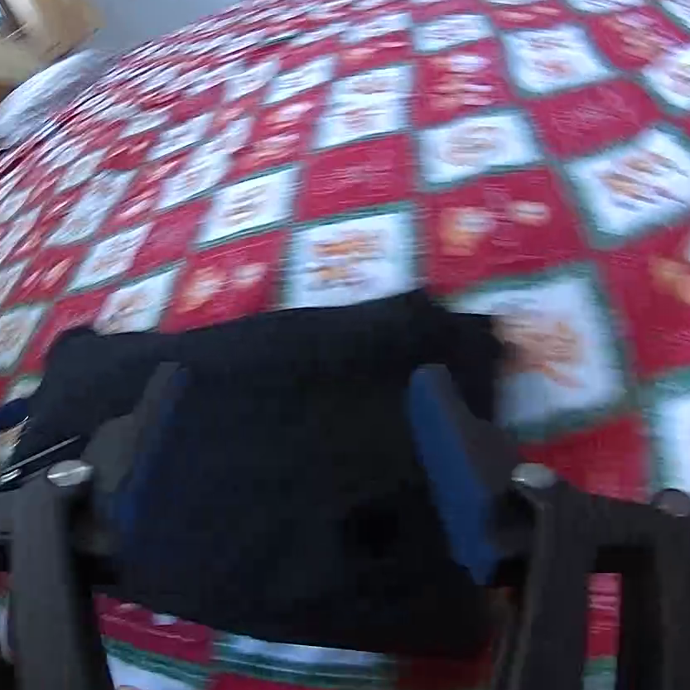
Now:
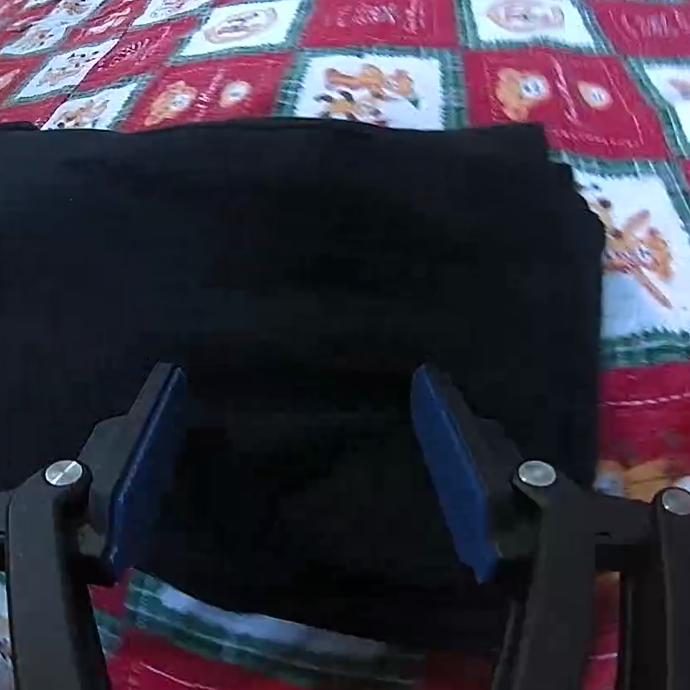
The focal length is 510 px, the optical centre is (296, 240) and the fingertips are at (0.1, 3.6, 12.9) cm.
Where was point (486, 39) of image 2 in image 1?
[439, 180]
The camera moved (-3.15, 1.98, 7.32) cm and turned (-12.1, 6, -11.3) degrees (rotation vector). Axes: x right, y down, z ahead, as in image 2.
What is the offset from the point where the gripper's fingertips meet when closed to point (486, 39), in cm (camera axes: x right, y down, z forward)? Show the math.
Same point in image 1: (439, 180)
Lens distortion: too large to triangulate
Depth by eye ≈ 26.3 cm
Right of the camera ≈ 10.9 cm
Down from the camera ≈ -11.6 cm
From the fingertips = (right, down, depth) − fingertips = (10.9, -11.6, 26.3) − (0.1, 3.6, 12.9) = (10.8, -15.2, 13.4) cm
Between the fingers? no
